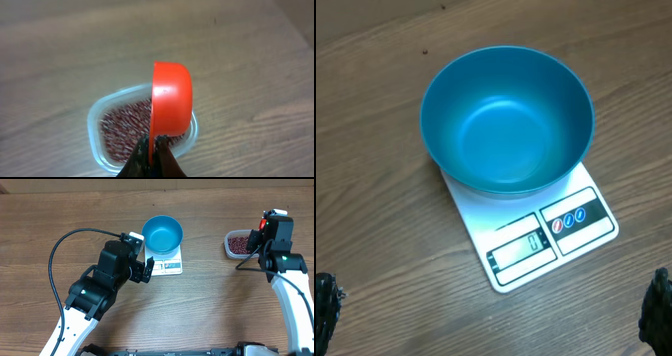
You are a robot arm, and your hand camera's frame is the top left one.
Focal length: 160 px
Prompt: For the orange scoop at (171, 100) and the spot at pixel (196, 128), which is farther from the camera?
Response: spot at pixel (196, 128)

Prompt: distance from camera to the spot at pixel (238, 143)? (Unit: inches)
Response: 11.9

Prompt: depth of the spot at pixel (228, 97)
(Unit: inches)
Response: 13.3

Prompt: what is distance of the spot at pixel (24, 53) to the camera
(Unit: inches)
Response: 13.7

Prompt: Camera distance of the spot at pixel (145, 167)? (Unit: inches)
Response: 2.5

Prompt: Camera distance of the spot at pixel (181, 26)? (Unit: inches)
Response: 16.0

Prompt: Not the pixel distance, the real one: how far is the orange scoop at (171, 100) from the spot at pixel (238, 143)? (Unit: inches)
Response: 10.9

